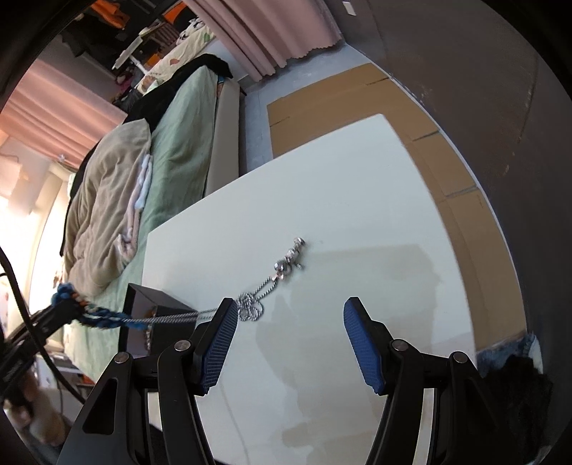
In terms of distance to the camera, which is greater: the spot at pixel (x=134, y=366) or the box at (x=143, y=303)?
The box at (x=143, y=303)
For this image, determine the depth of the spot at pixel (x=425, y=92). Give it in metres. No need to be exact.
0.54 metres
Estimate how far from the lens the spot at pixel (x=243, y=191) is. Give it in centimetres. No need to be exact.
27 centimetres
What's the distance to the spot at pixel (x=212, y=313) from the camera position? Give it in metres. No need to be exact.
0.23 metres
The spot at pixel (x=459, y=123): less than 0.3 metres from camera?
No
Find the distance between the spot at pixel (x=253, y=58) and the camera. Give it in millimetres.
1028 millimetres
